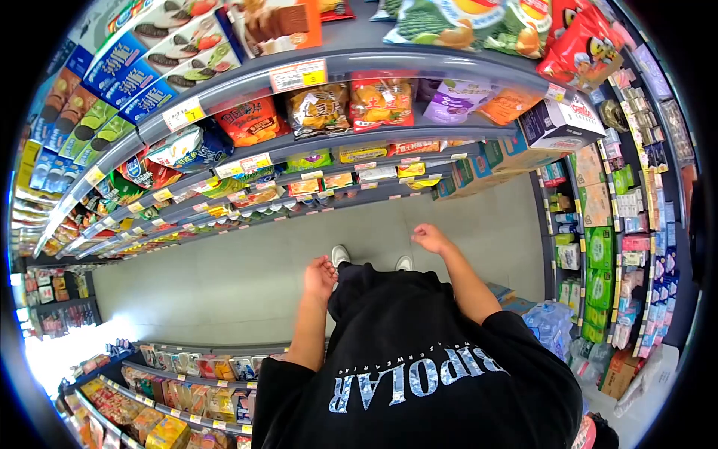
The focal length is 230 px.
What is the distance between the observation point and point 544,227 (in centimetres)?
146.4

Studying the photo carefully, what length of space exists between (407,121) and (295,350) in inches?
22.97

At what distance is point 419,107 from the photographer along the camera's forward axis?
20.61 inches

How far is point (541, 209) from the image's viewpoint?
1455 mm

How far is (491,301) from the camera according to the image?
416 mm

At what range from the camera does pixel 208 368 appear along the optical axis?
1.102 m

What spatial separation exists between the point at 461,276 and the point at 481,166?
578 mm

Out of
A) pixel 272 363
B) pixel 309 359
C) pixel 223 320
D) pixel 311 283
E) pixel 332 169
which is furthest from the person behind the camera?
pixel 223 320

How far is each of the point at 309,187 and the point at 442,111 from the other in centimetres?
64.2

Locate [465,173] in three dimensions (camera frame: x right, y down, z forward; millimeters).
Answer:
(503, -275, 971)

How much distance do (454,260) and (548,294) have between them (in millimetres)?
1808

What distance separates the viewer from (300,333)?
47.2 centimetres

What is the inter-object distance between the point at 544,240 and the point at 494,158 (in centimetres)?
134.1

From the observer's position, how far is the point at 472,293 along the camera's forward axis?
1.445 feet

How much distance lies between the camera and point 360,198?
1319 millimetres

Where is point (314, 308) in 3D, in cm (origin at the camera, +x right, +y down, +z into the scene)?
(-10.2, 18.0, 51.5)

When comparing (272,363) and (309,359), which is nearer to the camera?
(272,363)

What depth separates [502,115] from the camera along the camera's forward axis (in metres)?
0.470

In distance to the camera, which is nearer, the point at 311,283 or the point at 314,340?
the point at 314,340

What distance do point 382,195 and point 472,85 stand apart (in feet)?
3.211

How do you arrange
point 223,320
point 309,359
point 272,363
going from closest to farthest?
point 272,363
point 309,359
point 223,320

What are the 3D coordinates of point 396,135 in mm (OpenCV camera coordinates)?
(119, -293, 651)

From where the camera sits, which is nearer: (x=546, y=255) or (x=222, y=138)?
(x=222, y=138)
